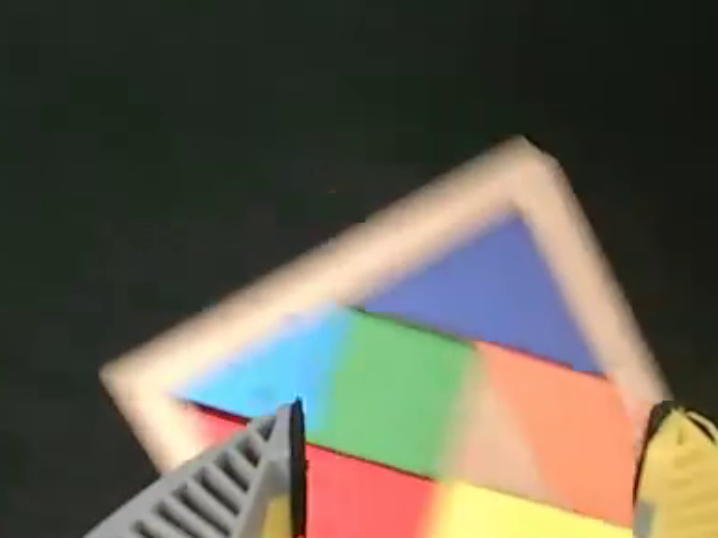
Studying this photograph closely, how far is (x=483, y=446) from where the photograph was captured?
8.57 inches

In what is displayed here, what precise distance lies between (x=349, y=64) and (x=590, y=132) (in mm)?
63

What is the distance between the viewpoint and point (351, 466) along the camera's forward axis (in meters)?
0.215

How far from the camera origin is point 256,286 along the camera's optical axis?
0.212m

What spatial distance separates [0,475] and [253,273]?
83mm

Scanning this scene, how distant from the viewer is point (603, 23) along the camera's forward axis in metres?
0.212

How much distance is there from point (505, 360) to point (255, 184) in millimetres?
78

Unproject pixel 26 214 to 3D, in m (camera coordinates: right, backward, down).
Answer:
(-0.081, -0.207, -0.013)

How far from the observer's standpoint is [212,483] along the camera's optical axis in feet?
0.357

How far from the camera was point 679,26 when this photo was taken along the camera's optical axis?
21.3 cm

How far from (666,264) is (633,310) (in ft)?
0.048

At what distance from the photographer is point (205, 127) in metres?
0.208

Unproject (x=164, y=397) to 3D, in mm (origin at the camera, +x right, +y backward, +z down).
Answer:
(-50, -212, 33)

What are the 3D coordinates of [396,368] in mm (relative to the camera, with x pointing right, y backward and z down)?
(10, -214, 26)

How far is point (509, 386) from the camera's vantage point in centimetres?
21.7

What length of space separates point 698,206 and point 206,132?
0.415 ft

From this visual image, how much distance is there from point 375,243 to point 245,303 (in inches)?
1.41

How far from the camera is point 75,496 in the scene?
0.214 metres
